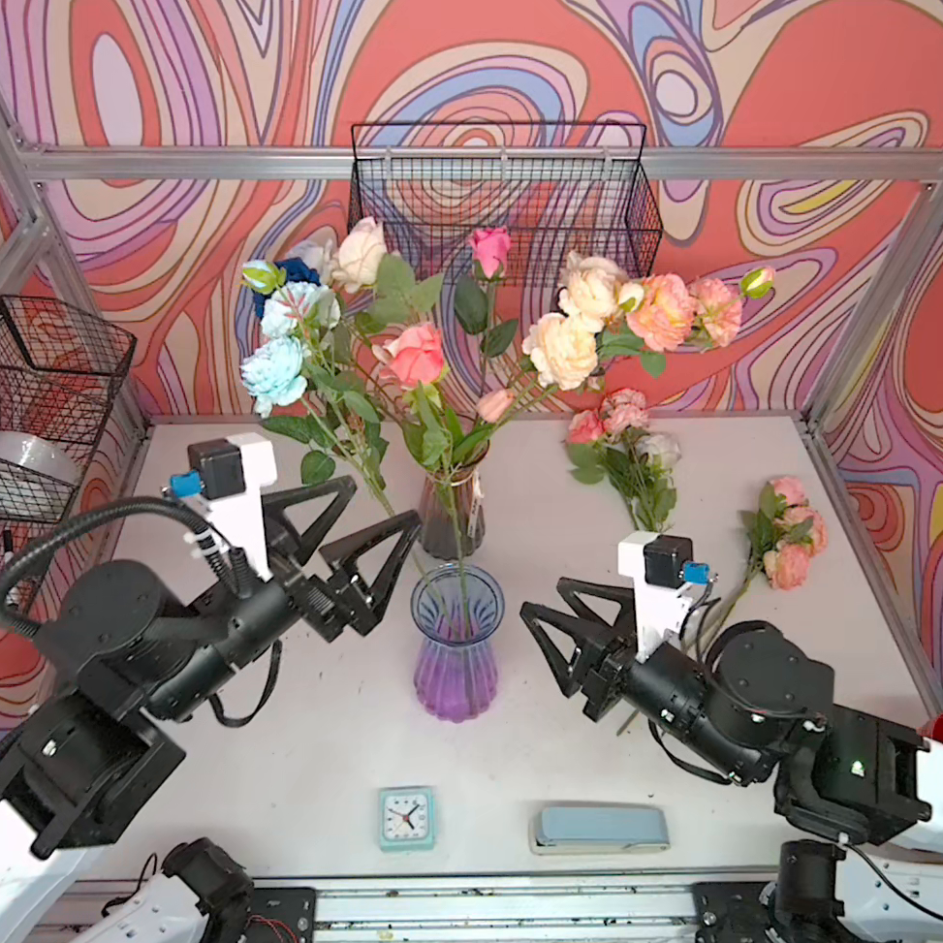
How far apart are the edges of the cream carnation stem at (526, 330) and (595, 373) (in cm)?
8.4
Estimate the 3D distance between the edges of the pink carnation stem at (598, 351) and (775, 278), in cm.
18.6
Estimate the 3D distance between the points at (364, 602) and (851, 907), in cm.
52.6
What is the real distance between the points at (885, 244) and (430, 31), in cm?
72.1
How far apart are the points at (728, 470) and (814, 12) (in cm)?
62.1
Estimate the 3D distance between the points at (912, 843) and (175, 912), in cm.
57.3
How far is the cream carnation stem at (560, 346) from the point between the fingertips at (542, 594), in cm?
25.8
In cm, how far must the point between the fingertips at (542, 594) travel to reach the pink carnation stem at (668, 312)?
31.4
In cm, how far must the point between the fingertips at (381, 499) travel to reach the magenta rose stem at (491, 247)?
38.6
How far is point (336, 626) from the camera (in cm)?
47.6
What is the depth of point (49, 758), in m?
0.42
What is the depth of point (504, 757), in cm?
87.2
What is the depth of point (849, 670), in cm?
45.3
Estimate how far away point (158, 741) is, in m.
0.42
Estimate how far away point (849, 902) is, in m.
0.62
